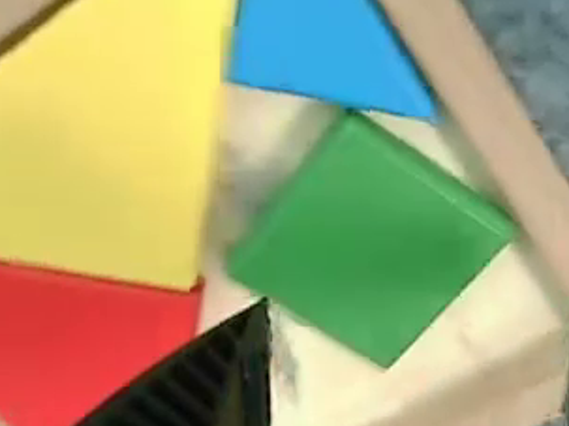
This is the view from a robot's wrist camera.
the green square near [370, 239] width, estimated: 3.5cm
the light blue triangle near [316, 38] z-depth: 12.8cm
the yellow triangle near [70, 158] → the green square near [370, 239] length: 5.0cm
